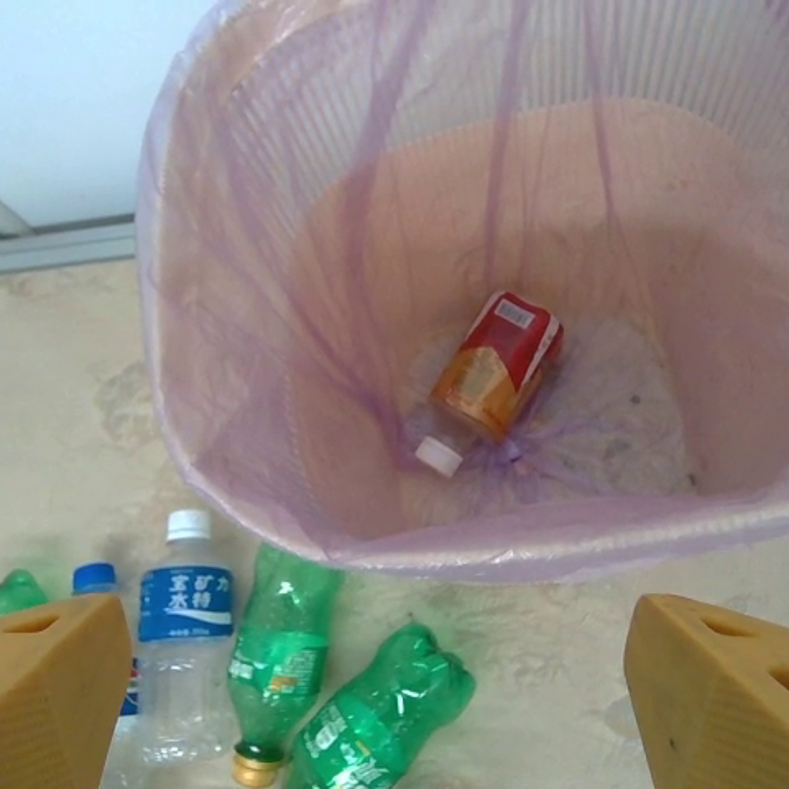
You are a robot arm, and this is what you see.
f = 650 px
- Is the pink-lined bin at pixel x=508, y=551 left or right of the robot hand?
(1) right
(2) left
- 1
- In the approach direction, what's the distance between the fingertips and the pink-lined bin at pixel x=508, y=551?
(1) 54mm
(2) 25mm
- 1
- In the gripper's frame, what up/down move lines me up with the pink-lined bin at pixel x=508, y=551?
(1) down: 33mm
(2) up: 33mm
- 1
